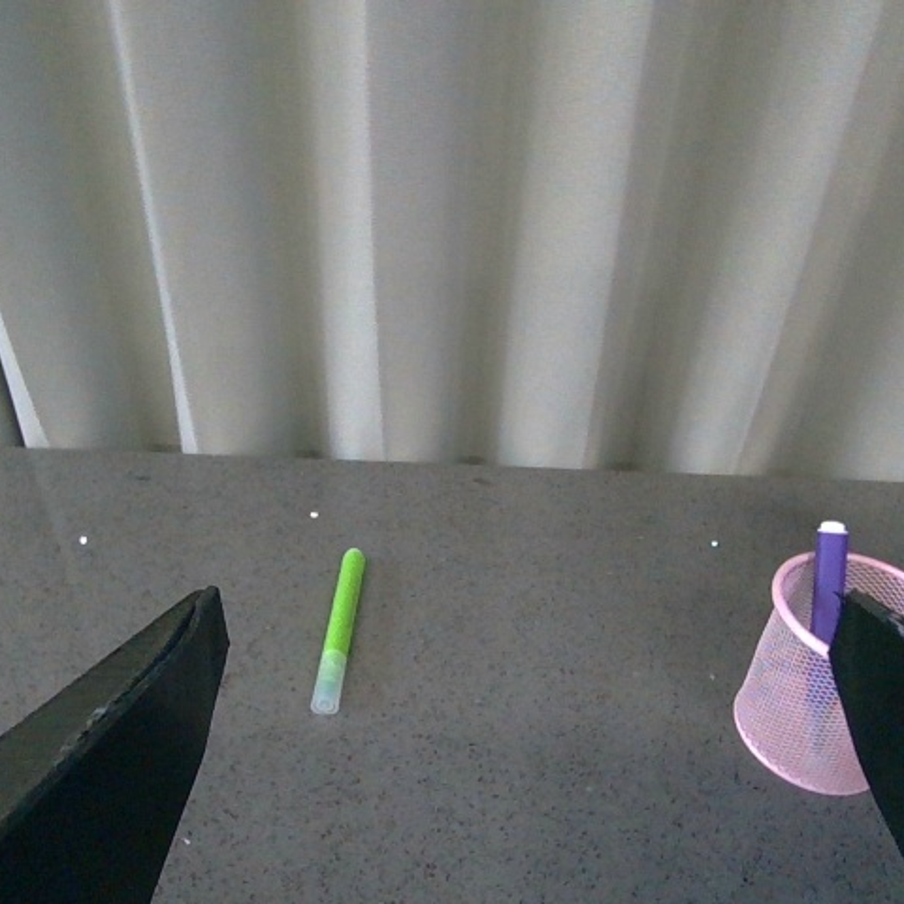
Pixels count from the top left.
How far is the purple pen near (833,535) from the end of the gripper fingers?
35.5 centimeters.
Tell the distance of the fingers tips to the lime-green marker near (326,697).
35.7 centimeters.
